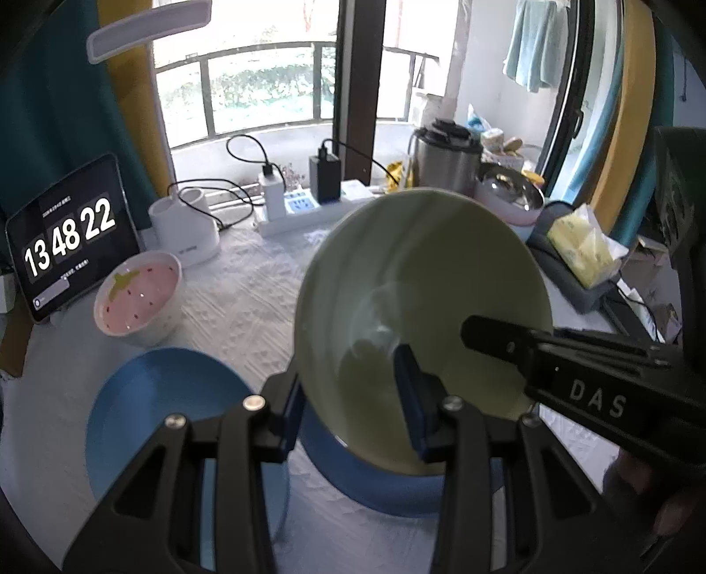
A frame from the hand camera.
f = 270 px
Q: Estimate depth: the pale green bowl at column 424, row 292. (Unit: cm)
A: 15
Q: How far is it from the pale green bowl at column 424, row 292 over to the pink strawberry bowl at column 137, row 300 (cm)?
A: 32
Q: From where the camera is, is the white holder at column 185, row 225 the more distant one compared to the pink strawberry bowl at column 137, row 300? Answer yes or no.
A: Yes
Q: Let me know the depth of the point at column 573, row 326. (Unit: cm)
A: 27
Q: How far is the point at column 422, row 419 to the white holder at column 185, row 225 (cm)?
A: 37
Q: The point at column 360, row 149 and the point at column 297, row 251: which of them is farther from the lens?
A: point at column 360, row 149
